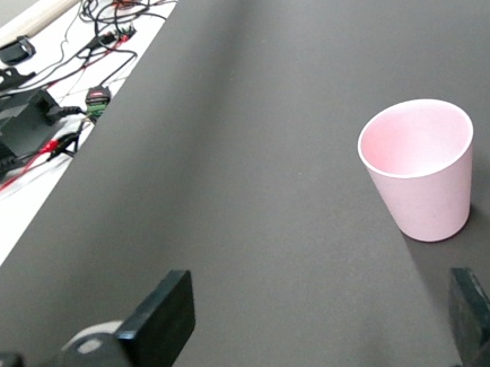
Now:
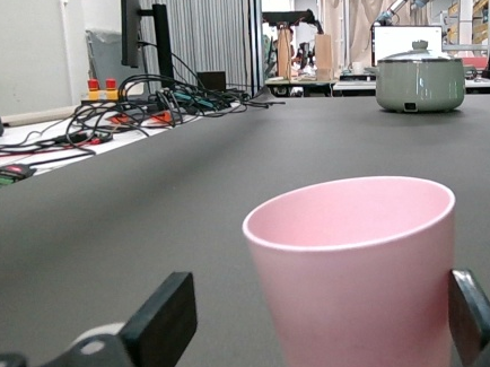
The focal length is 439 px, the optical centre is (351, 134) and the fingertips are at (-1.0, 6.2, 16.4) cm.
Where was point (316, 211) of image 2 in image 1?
[379, 141]
